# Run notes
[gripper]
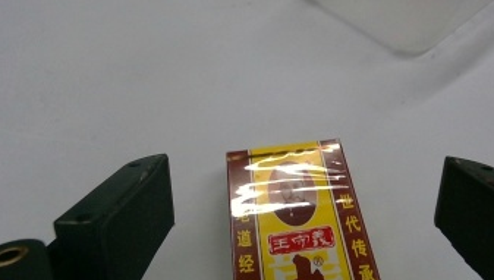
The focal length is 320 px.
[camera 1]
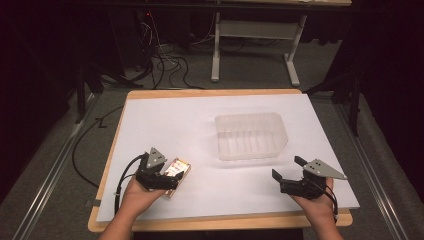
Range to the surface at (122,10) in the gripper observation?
Around 28.6 cm
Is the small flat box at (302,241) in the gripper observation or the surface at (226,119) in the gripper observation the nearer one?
The small flat box at (302,241) in the gripper observation
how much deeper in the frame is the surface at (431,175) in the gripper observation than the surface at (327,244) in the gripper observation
Around 4.1 cm
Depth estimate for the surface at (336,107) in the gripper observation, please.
Around 20.5 cm
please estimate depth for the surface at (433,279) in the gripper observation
Around 14.0 cm
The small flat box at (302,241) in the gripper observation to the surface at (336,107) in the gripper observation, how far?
Around 10.3 cm
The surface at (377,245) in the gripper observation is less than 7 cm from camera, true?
No
